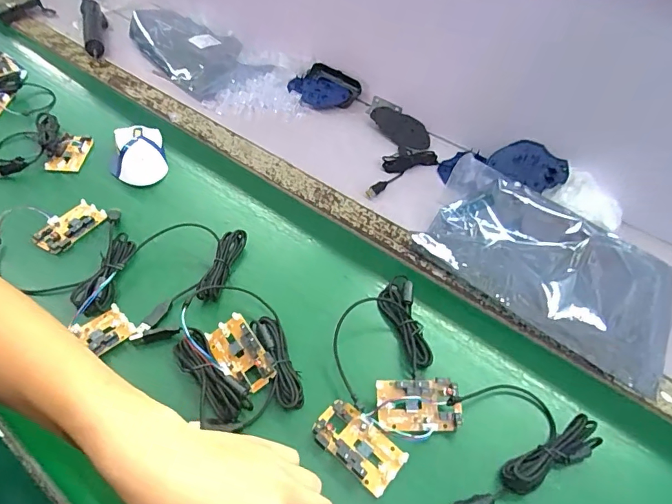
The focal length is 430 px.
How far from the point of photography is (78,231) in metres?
0.507

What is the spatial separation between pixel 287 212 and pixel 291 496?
0.375 meters

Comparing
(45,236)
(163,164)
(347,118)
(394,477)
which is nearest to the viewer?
(394,477)

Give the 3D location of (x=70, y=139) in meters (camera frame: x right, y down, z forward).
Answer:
(-0.396, -0.169, 0.615)

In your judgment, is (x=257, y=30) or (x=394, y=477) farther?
(x=257, y=30)

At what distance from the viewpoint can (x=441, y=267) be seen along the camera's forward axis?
54.3 cm

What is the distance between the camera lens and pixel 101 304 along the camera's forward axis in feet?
1.438

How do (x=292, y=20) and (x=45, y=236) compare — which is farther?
(x=292, y=20)

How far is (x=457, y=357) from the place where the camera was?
1.530 feet

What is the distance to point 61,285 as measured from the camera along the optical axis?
1.508 feet

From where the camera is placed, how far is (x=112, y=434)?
10.13 inches

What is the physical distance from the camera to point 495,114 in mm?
989

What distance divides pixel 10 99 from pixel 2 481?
0.635m

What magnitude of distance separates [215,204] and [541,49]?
2.186 ft

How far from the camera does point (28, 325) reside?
29.5cm

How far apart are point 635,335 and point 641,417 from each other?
3.78 inches

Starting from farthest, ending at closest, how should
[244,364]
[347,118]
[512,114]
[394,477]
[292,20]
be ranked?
[292,20]
[512,114]
[347,118]
[244,364]
[394,477]

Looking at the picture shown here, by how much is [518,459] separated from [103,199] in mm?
564

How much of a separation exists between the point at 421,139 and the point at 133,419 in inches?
24.48

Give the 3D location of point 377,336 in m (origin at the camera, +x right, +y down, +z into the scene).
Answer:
(0.045, 0.093, 0.479)

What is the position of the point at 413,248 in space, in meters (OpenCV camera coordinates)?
(0.098, -0.005, 0.561)

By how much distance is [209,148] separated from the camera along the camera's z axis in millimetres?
661

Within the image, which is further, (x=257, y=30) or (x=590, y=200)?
(x=257, y=30)
